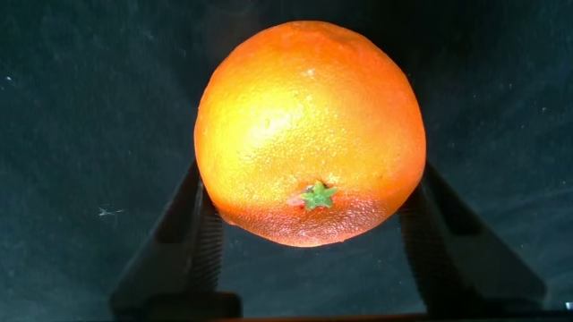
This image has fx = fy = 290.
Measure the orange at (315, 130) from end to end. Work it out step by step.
Actual span ≈ 6.6 cm
Edge pixels: (200, 169), (414, 98)
Span in the image = √((414 − 200)² + (169 − 98)²) = 225 px
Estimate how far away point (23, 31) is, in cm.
9.5
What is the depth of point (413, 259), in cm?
9.1
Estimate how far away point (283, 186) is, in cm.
7.8
